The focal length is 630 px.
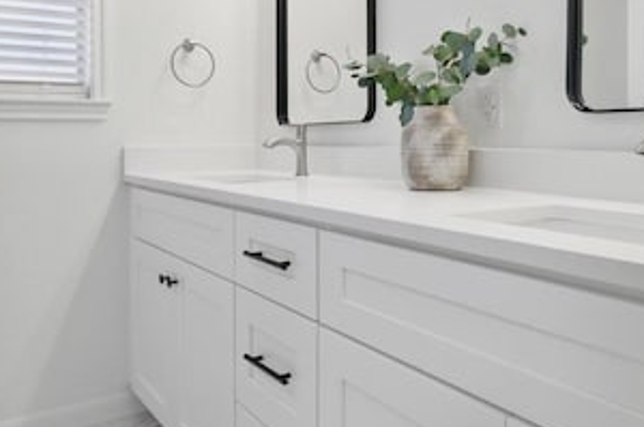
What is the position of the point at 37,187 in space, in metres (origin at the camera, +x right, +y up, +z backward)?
(-0.98, 0.10, -2.20)

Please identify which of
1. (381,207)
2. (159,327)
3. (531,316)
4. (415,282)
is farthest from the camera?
(159,327)

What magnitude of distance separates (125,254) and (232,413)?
3.27 ft

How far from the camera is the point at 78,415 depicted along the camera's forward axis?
2.33 metres

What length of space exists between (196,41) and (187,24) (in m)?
0.07

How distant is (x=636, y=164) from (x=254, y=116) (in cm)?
167

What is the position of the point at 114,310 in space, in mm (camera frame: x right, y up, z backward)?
(-754, -340, -2384)

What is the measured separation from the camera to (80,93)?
2275mm

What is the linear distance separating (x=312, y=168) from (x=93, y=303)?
36.4 inches

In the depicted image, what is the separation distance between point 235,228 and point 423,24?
2.65ft

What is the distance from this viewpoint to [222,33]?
250 cm

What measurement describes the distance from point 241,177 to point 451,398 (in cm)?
153

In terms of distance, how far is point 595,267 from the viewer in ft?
2.32

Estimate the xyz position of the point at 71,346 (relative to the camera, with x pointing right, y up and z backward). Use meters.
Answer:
(-0.88, -0.46, -2.32)

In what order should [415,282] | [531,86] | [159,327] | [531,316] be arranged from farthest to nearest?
[159,327], [531,86], [415,282], [531,316]

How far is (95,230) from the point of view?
7.63ft

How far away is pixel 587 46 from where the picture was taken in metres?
1.34

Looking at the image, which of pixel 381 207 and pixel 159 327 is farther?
pixel 159 327

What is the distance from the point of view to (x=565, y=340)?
76 cm

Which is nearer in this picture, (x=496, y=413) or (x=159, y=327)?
(x=496, y=413)

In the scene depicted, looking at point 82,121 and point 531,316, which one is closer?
point 531,316

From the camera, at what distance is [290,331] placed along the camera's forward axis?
1.32 meters

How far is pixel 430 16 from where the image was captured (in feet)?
5.77
